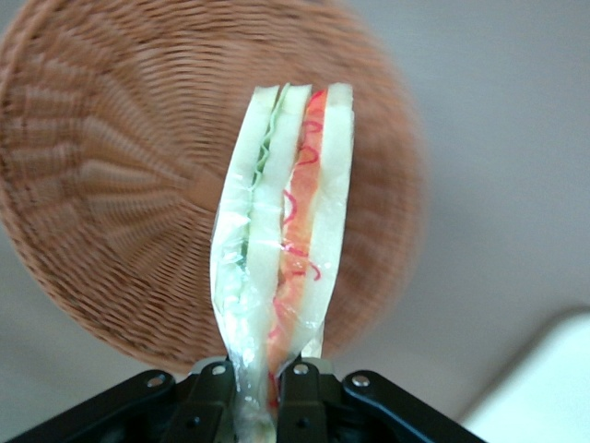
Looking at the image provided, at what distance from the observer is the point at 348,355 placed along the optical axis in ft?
1.094

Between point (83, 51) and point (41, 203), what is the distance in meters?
0.117

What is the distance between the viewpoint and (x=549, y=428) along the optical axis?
0.338 m

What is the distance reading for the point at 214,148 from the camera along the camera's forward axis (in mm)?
270

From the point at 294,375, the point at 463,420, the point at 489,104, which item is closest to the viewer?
the point at 294,375

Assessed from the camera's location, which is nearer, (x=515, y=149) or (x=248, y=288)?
(x=248, y=288)

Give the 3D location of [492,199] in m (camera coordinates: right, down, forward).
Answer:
(0.148, -0.020, 0.270)

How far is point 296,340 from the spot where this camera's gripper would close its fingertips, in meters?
0.043

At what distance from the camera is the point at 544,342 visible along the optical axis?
0.306 m

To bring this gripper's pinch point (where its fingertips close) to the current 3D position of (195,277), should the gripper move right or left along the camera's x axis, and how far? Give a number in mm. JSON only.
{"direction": "left", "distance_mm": 75}

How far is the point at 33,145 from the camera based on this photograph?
0.255m

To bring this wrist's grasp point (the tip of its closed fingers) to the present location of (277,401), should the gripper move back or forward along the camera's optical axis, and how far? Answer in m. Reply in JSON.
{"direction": "back", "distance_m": 0.044}

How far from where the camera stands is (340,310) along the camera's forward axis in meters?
0.268

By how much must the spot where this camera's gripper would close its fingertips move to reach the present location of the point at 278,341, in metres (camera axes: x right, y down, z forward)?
(0.006, -0.013, -0.040)

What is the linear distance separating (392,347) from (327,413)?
24.0 centimetres

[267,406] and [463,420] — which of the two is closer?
[267,406]

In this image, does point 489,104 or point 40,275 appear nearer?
point 489,104

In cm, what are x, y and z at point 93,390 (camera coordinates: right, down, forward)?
(-21.8, 17.6, 38.0)

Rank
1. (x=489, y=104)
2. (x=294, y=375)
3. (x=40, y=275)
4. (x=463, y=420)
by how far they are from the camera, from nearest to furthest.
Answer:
(x=294, y=375) → (x=489, y=104) → (x=40, y=275) → (x=463, y=420)

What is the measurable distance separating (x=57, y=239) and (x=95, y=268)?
36mm

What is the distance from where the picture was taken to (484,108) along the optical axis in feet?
0.815

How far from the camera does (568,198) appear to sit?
0.265 meters

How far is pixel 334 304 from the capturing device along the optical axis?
0.276 meters

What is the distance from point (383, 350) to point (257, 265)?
240 millimetres

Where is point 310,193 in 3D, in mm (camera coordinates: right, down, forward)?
(5, -13, 138)

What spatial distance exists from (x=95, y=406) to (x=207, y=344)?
0.212 meters

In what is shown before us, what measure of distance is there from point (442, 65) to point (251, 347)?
22.3 centimetres
